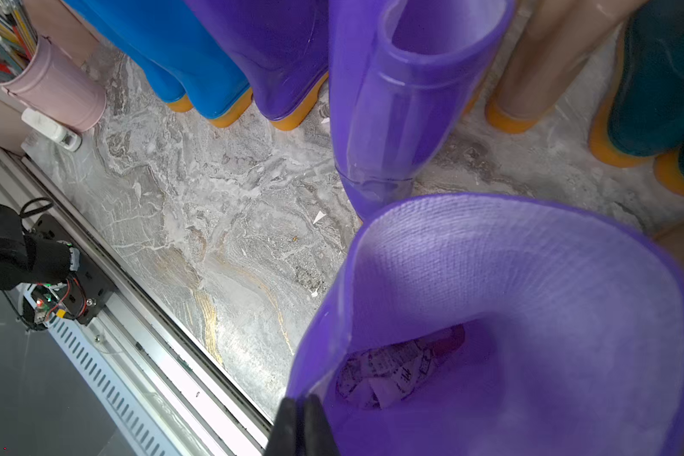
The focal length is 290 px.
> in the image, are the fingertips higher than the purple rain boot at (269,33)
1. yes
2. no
2.
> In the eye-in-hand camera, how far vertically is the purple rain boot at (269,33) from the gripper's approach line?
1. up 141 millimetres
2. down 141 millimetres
1.
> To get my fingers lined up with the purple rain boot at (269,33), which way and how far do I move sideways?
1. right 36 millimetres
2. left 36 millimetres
2.
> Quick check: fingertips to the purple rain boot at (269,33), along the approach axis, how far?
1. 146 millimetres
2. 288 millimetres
2.
